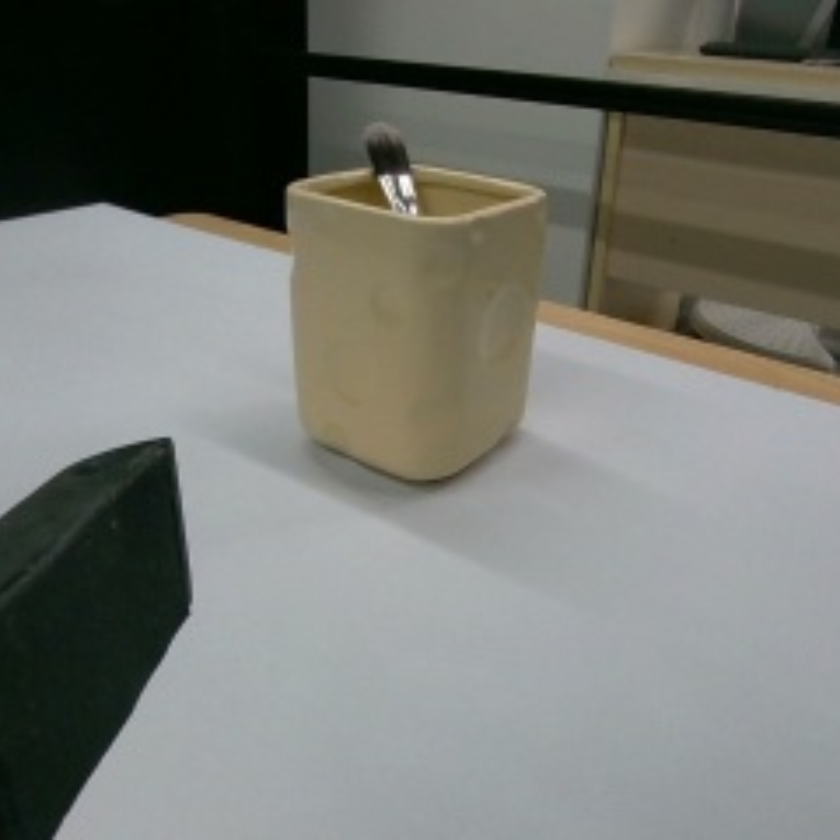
camera depth of the makeup brush (cm) = 32.0
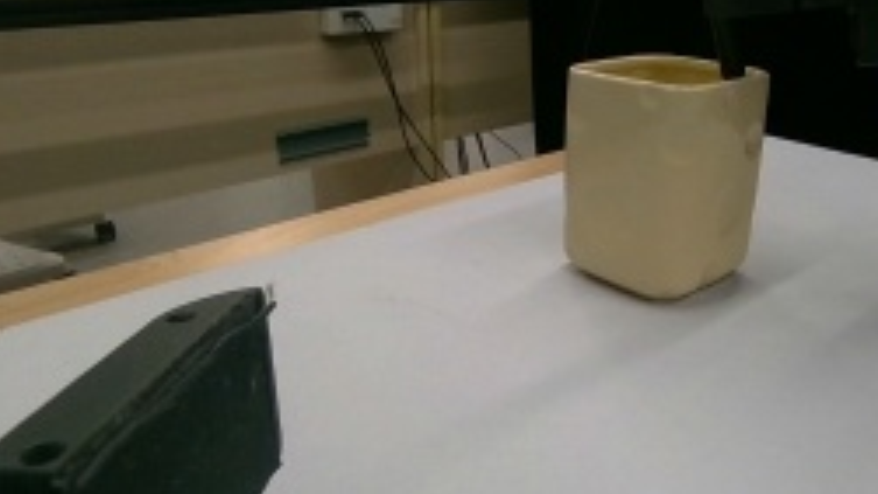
camera depth of the cup (cm) = 34.3
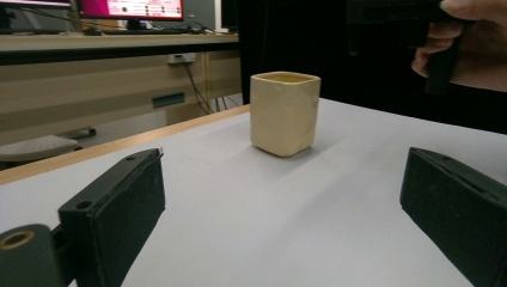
camera depth of the cup (cm) = 33.3
